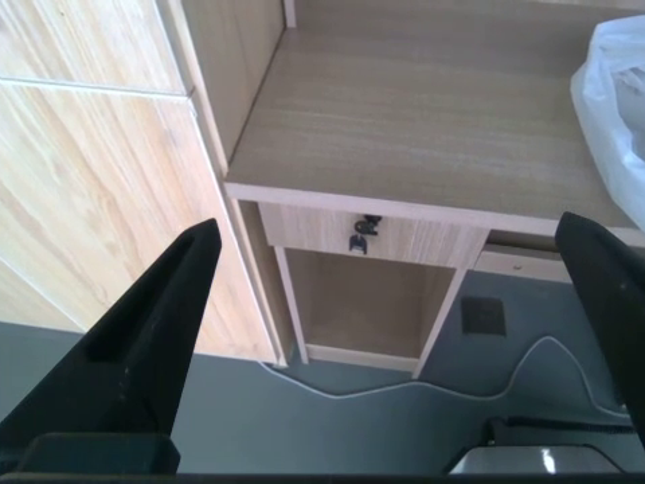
From where the picture was taken, the surface at <246, 432> is about 1022 mm away.
From the camera's viewpoint, the farther of the surface at <45, 93> and the open cubby located at <366, 303> is the open cubby located at <366, 303>.
In this image, the depth of the surface at <559, 410> is roughly 1005 mm.
The range from the camera to the surface at <182, 365> is 105 mm.
From the viewpoint of this photo, the surface at <366, 321> is 1021 mm away.
The range from the camera to the surface at <552, 397> is 1021 mm.
